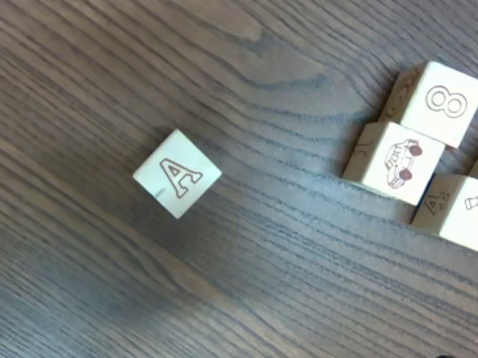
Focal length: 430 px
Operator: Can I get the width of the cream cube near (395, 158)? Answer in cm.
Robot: 3.6
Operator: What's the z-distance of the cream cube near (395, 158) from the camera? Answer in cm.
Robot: 19.2
